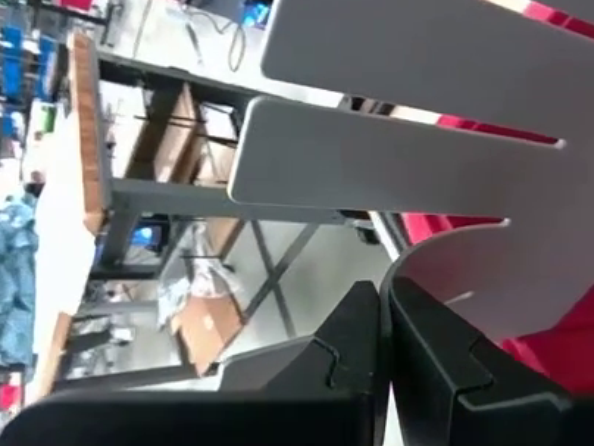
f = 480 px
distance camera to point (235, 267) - 2.76 m
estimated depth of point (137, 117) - 1.57 m
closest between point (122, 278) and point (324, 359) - point (324, 359)
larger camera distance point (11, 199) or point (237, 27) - point (237, 27)
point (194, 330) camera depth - 2.13 m
